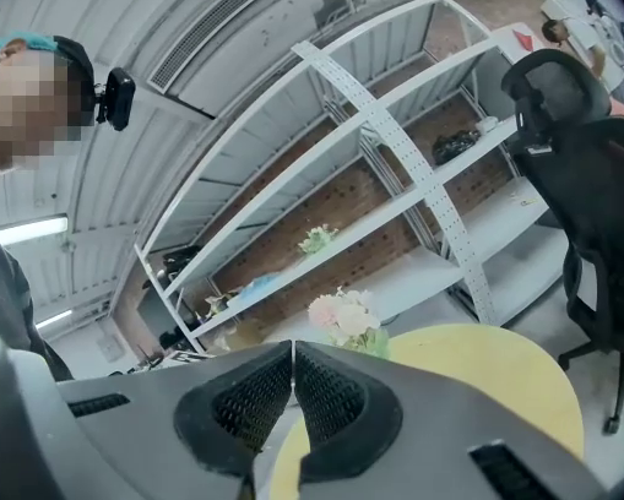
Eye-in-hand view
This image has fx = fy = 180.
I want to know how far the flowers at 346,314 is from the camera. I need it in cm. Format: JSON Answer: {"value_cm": 24.3}
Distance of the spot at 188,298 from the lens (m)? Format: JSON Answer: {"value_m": 1.990}
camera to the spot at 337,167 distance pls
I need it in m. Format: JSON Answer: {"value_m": 1.275}
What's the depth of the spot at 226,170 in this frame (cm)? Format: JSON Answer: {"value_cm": 117.2}
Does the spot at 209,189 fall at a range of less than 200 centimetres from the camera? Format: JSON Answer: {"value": true}
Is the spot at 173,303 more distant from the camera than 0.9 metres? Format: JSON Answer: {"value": true}
